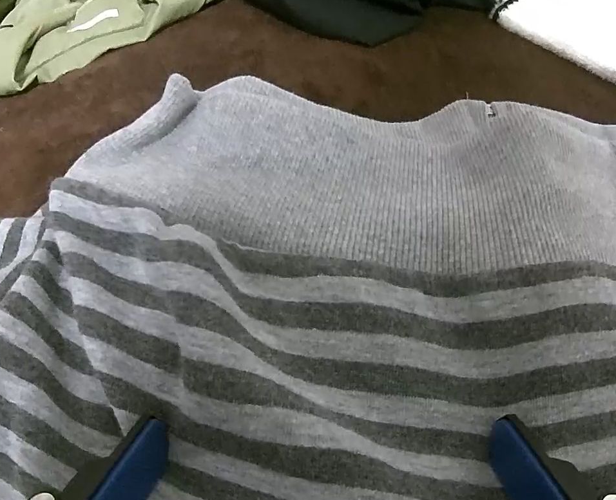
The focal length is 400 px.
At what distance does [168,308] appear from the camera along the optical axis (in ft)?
0.368

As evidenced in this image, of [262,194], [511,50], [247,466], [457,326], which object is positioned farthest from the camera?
[511,50]

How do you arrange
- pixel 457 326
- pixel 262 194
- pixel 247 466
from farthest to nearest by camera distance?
pixel 262 194, pixel 457 326, pixel 247 466

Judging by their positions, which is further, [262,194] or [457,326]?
[262,194]

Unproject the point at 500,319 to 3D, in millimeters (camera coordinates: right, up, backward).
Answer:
(58, -20, -109)

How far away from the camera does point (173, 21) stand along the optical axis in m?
0.356

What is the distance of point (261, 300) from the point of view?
0.391ft

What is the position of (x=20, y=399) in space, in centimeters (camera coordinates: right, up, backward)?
(-9.4, -4.4, -9.7)

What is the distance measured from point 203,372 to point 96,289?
48mm

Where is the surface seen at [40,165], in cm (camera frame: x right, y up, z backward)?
(-18.5, 6.6, -22.8)

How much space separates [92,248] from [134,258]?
1.9 centimetres

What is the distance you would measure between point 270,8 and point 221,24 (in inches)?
1.99

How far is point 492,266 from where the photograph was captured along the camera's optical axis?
0.386 feet

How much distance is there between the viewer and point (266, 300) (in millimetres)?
120

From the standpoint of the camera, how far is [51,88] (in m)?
0.297

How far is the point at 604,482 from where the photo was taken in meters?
0.071

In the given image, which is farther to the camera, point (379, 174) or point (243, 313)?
point (379, 174)

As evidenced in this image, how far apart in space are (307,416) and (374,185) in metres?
0.089

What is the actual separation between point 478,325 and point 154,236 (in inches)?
4.24

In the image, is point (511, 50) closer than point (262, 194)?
No

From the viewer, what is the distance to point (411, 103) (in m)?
0.252

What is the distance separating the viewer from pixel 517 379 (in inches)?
3.86

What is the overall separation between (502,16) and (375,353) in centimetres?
42.6
